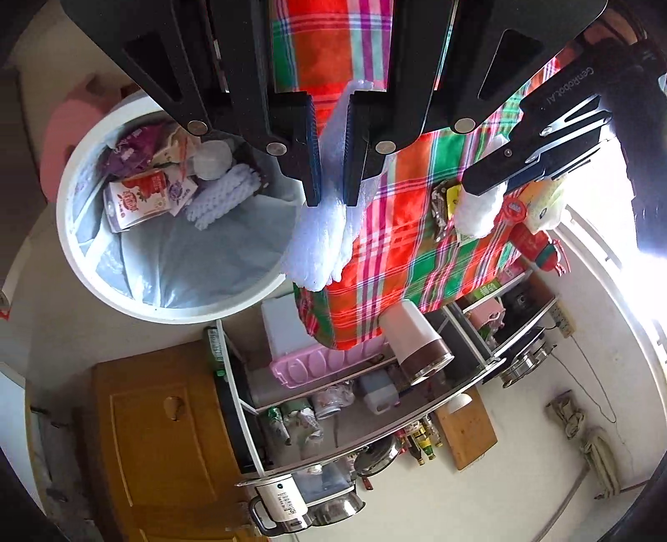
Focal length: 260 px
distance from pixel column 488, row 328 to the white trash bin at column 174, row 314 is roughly 1238 mm
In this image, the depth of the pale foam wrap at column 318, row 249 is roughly 123 mm.
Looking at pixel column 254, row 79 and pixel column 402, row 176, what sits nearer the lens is pixel column 254, row 79.
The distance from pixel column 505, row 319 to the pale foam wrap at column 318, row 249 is 1460 mm.
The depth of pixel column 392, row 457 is 737 mm.
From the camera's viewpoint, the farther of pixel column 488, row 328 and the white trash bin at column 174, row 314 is pixel column 488, row 328.
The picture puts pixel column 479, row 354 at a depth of 949 mm.
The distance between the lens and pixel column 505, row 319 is 1180 mm.
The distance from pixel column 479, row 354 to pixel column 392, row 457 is 573 mm.
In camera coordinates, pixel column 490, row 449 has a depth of 969 mm.
